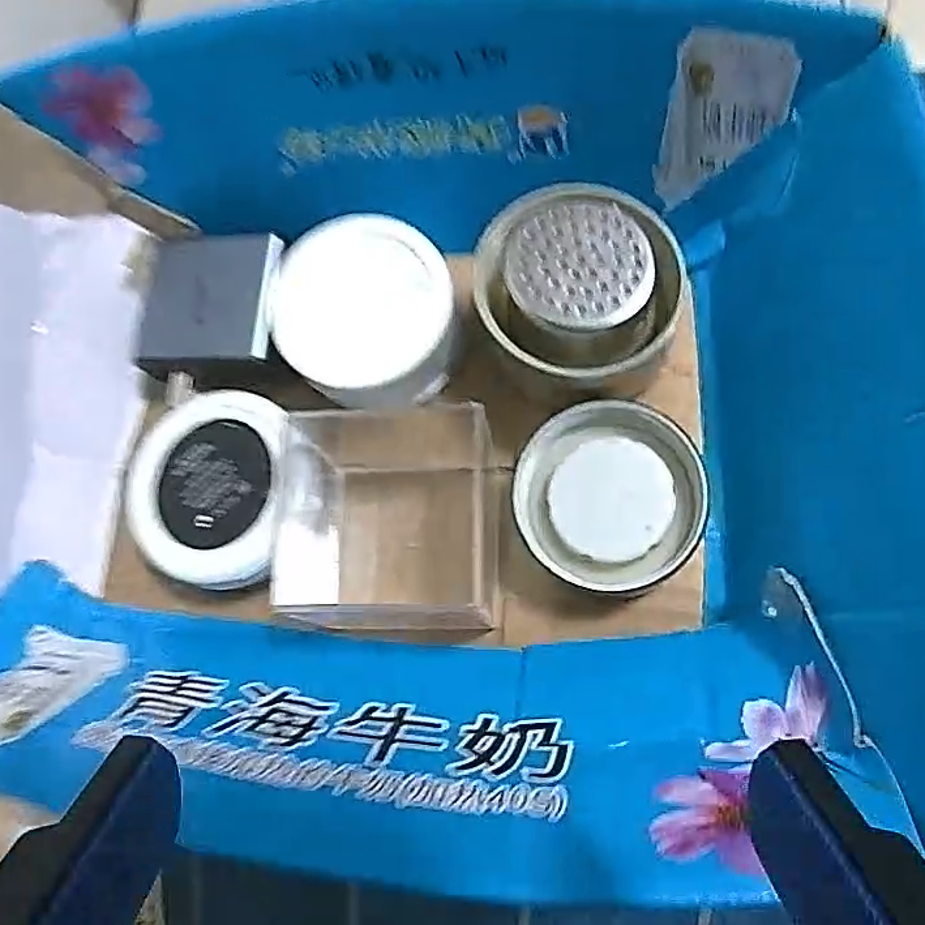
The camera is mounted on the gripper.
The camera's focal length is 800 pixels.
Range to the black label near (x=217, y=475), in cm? 27.9cm
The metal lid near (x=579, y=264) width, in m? 0.048m
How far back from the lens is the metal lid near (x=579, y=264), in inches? 9.4in
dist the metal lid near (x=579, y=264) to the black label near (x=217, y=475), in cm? 14.5cm
